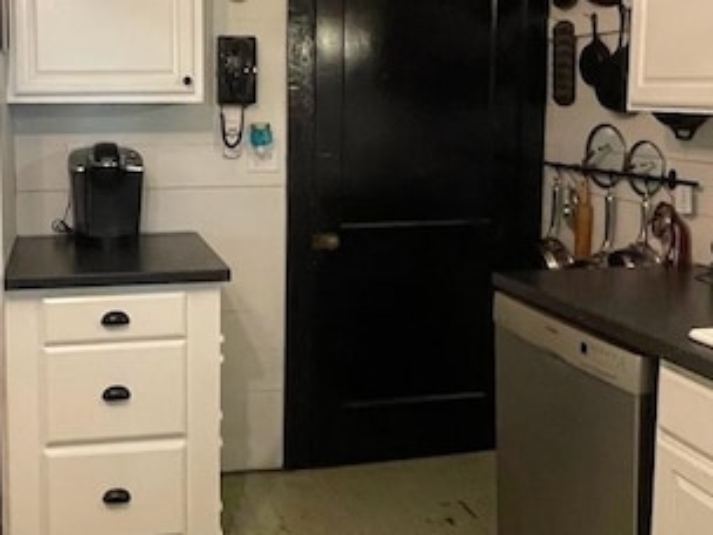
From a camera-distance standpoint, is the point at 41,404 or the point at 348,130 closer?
the point at 41,404

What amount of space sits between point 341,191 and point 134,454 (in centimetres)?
122

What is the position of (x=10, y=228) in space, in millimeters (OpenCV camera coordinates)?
(-1088, -118, 2628)

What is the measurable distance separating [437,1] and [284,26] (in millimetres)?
581

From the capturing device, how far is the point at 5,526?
7.90 ft

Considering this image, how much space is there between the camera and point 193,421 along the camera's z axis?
2.55 metres

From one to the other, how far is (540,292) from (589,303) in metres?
0.14

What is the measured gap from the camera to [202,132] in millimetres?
2998

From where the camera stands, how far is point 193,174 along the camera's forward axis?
3014 millimetres

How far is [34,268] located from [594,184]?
6.24 feet

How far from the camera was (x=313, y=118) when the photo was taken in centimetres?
311

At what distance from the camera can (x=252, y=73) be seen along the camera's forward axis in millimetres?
2971

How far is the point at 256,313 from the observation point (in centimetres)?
320

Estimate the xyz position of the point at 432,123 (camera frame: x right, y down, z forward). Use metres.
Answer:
(0.27, -0.54, 3.27)

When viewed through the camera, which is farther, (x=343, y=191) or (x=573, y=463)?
(x=343, y=191)

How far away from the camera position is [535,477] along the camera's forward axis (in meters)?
2.41

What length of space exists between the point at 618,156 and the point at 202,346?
4.95ft

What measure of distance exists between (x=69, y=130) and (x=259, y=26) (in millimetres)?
756

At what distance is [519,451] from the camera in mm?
2473

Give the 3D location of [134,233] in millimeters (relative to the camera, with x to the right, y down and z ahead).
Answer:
(-742, -113, 2850)

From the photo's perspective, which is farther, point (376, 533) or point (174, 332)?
point (376, 533)
